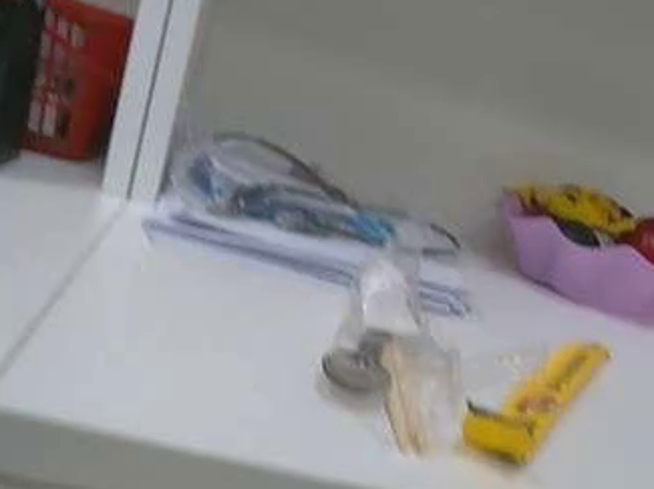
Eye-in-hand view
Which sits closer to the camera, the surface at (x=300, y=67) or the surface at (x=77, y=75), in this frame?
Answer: surface at (x=77, y=75)
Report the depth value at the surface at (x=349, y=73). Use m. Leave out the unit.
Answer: 0.778
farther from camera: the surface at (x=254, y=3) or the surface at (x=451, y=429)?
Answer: surface at (x=254, y=3)
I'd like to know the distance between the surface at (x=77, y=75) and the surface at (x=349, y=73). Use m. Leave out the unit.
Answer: 0.262
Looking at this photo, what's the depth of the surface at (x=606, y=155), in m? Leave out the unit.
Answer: 0.819
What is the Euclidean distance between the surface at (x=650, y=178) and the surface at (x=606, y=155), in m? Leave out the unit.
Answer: 0.056
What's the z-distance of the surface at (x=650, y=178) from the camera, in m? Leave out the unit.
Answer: 0.830
